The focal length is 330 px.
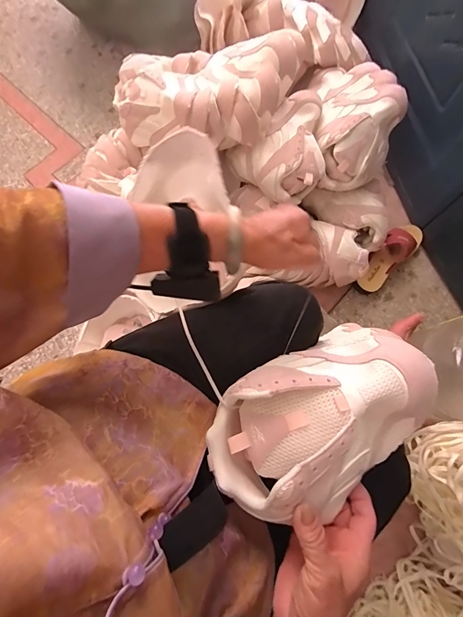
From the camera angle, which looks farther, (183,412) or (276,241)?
(183,412)

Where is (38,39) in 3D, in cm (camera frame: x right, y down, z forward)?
(-63.0, -87.5, 107.6)

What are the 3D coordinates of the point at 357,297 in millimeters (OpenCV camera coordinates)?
(323, -28, 849)

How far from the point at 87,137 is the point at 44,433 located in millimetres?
1060

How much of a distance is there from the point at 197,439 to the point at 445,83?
2.753 ft

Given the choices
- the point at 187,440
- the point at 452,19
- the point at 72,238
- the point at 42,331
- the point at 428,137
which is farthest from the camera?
the point at 428,137

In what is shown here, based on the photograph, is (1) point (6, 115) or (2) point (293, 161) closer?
(2) point (293, 161)

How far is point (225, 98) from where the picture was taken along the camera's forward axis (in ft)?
2.015

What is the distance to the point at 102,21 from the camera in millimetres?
905

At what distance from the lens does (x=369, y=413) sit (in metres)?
0.310

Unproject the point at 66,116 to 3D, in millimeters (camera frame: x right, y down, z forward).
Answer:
(-502, -583, 1005)

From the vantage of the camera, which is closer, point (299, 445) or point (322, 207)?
point (299, 445)

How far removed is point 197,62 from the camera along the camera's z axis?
0.757 m

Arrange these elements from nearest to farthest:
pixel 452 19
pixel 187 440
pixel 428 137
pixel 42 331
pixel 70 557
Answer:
pixel 70 557 < pixel 42 331 < pixel 187 440 < pixel 452 19 < pixel 428 137

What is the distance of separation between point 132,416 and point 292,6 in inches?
35.44

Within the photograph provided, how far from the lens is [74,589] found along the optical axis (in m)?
0.166

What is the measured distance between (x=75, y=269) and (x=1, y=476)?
0.146m

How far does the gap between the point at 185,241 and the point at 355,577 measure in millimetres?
314

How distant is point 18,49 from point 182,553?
1486mm

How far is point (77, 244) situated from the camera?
249mm

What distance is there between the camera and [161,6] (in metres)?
0.841

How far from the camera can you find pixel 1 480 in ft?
0.591

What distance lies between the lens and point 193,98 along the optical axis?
2.036 feet
